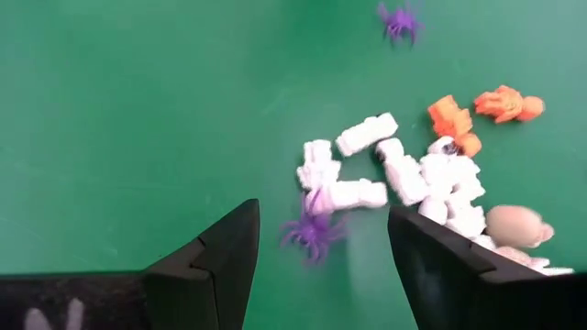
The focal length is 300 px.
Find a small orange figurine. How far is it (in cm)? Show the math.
Location: (502, 104)
Edge pixels: (475, 106), (541, 100)
Apparent size = sqrt((541 - 475)**2 + (106 - 100)**2) = 66 px
Real size ~ 4.0 cm
Distance = focal length * real size / apparent size = 300 * 4.0 / 66 = 18.2 cm
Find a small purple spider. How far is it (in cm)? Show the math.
Location: (400, 22)
Edge pixels: (383, 22), (421, 25)
Apparent size = sqrt((421 - 383)**2 + (25 - 22)**2) = 38 px
Real size ~ 2.7 cm
Distance = focal length * real size / apparent size = 300 * 2.7 / 38 = 21.3 cm
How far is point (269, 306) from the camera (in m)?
0.133
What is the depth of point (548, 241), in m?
0.157
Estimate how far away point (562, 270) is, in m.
0.145
